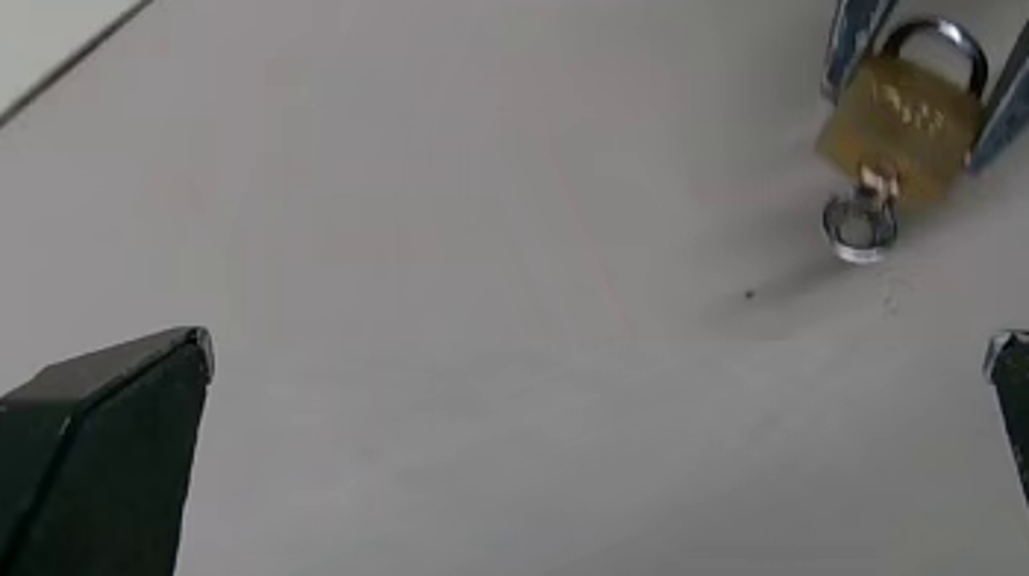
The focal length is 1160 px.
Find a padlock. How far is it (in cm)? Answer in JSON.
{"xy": [901, 130], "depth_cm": 19.5}
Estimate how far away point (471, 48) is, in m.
0.26
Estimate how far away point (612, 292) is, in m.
0.22
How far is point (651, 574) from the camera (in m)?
0.19
